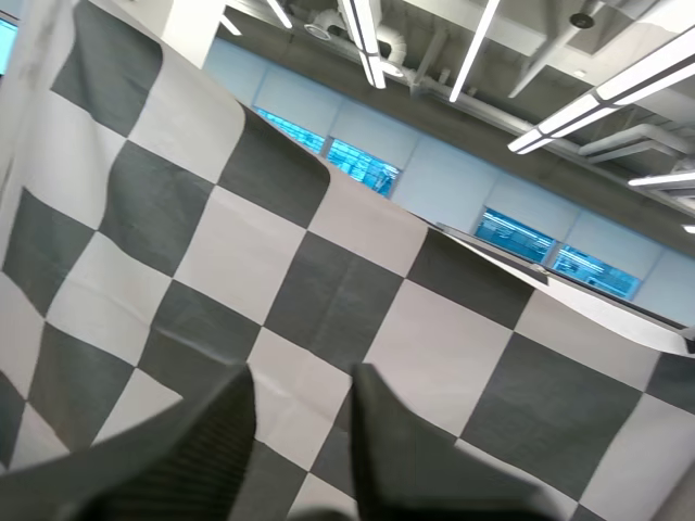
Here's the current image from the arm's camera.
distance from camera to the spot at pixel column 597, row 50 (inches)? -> 136.2 inches
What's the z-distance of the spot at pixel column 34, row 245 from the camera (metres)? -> 0.652 metres
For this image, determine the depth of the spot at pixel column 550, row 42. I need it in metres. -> 3.621 metres
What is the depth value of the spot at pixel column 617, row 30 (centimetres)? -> 322.9 centimetres
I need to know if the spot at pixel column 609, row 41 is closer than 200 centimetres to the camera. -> No
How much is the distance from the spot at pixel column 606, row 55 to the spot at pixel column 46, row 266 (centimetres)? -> 420.6 centimetres
